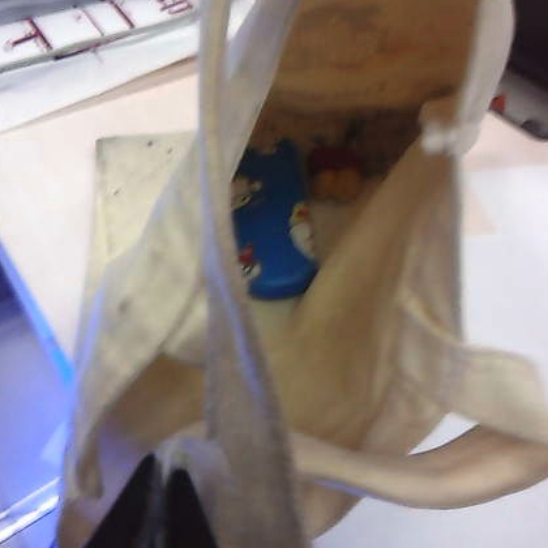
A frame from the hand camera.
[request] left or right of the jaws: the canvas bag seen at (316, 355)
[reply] right
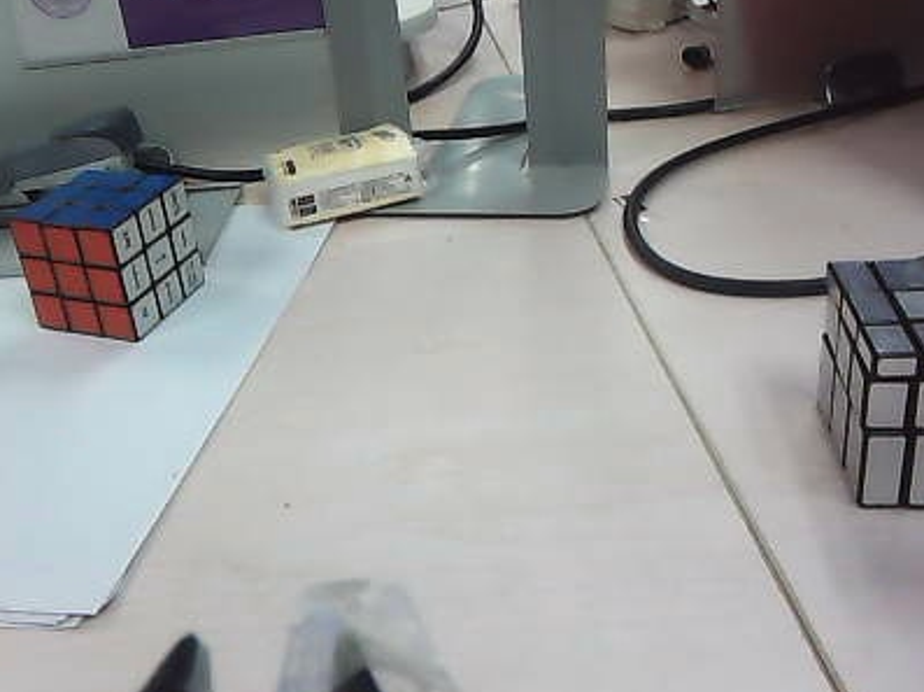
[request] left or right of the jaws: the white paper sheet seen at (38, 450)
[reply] left
